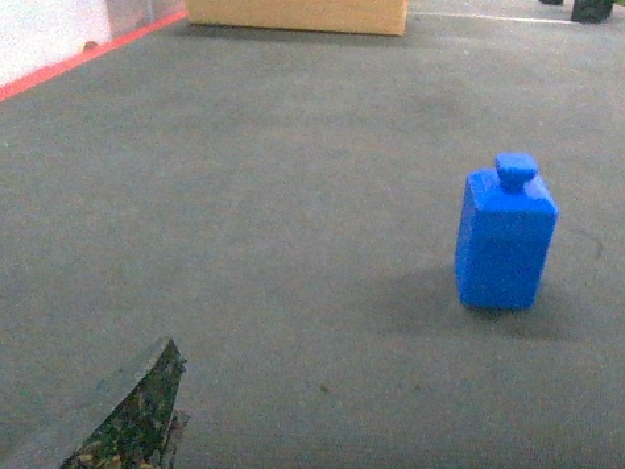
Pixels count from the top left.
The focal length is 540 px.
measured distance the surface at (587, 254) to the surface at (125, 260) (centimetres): 32.4
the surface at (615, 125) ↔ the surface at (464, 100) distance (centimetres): 19.2
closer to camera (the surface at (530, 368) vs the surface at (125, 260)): surface at (530, 368)
